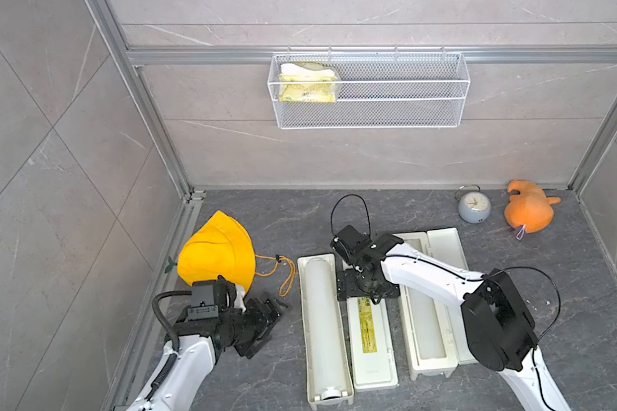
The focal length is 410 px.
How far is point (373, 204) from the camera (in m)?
1.198
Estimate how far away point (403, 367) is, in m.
0.888
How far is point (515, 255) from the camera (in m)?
1.077
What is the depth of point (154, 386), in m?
0.485
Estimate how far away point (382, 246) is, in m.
0.744
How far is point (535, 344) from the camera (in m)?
0.622
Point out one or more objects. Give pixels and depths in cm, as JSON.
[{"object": "orange plush toy", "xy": [530, 209], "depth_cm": 107.7}, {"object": "small grey alarm clock", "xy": [473, 206], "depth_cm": 113.2}]
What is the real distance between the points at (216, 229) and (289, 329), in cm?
36.7
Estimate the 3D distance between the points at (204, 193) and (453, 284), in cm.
89.5
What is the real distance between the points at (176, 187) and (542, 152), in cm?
107.8
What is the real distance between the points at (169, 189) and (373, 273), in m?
0.765
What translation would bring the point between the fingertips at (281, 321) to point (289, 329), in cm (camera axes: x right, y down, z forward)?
0.4, 3.5, 7.1
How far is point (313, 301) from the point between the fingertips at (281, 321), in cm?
8.7
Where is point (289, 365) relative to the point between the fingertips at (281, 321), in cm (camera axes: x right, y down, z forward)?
1.5, 10.1, 2.0
